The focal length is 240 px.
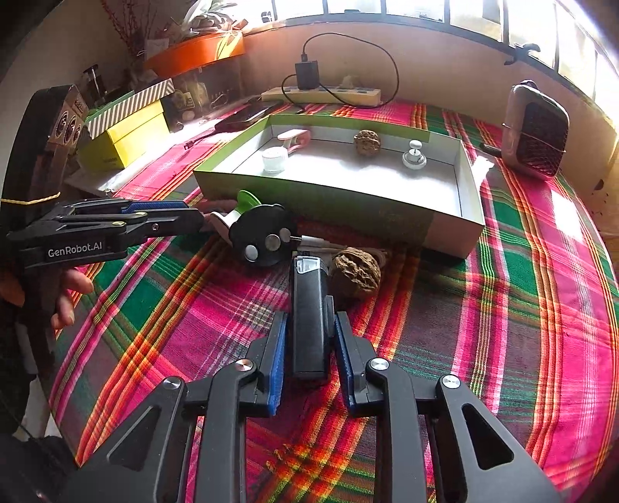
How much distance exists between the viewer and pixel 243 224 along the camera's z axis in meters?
0.148

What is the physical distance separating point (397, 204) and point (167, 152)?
0.400m

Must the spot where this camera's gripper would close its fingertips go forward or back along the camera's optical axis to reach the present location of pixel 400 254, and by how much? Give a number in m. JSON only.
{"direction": "forward", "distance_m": 0.027}

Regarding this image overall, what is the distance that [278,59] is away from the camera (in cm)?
45.7

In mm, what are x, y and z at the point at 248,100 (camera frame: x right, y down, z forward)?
(-149, -400, 489)

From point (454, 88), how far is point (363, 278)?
0.531 meters

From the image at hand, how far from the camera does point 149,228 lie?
0.124 metres

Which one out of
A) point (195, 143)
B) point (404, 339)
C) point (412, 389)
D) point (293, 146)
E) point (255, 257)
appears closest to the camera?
point (412, 389)

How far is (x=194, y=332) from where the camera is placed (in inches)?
5.28

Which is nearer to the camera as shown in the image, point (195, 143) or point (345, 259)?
point (345, 259)

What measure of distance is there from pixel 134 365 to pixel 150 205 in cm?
12.3

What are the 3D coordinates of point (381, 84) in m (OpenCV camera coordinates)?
(0.170, -0.405, 0.421)

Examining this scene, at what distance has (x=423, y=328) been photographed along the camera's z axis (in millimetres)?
123

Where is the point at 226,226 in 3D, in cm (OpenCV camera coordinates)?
(-5.4, -2.2, 15.2)

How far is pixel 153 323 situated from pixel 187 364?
46 millimetres

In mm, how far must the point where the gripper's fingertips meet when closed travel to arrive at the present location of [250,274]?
56

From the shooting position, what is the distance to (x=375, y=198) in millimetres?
142

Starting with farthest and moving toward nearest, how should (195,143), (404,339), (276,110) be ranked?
(276,110), (195,143), (404,339)

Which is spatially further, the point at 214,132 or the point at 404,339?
the point at 214,132

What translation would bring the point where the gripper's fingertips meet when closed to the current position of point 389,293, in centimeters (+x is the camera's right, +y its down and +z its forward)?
(4.9, -1.6, 1.1)

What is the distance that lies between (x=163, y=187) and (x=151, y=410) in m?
0.284

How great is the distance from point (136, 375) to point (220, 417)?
0.378ft

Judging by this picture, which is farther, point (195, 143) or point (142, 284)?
point (195, 143)

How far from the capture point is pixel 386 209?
14.5 cm

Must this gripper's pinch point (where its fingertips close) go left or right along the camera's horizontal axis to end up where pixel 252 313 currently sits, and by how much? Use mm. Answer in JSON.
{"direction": "left", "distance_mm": 35}

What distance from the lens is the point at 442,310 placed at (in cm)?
12.7

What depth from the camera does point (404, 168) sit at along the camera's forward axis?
0.724 ft
